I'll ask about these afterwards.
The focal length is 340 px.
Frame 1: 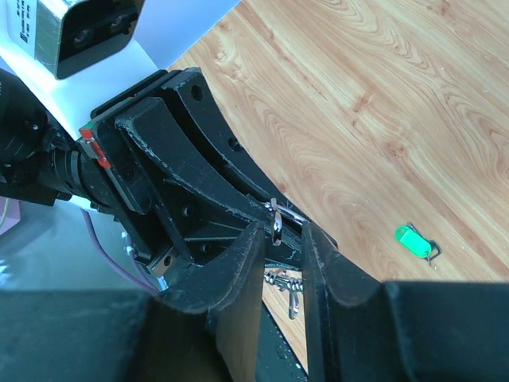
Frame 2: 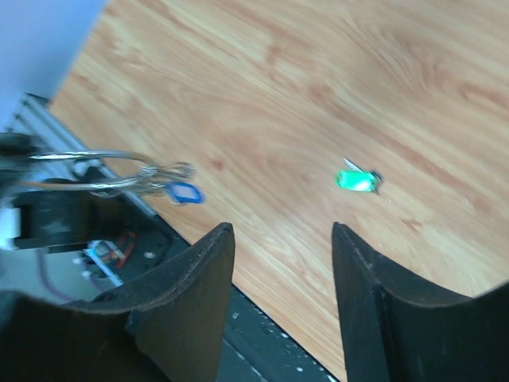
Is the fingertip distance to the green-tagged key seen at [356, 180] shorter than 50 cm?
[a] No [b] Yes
b
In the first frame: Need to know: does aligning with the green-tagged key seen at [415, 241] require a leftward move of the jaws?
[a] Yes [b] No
b
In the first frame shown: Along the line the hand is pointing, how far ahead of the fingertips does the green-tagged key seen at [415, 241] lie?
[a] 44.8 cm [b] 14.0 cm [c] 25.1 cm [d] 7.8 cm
b
